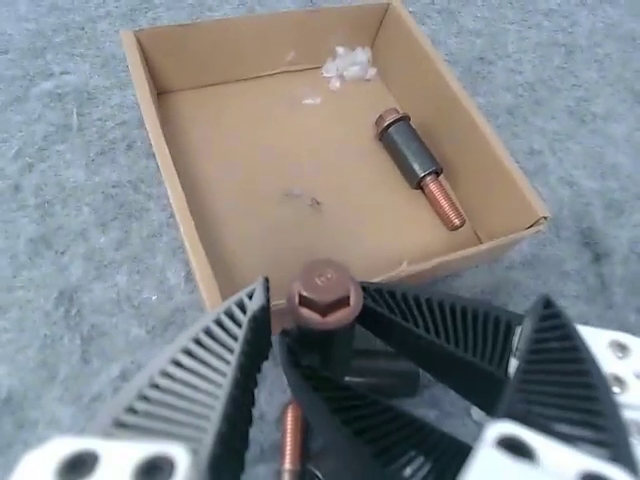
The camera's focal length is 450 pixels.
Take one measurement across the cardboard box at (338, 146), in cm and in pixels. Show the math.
Physical size ≈ 15.4 cm
Endpoints: (161, 173), (488, 124)
Apparent size = √((488 - 161)² + (173 - 124)²) = 331 px
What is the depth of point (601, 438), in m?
0.071
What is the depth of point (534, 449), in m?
0.069
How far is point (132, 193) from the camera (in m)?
0.223
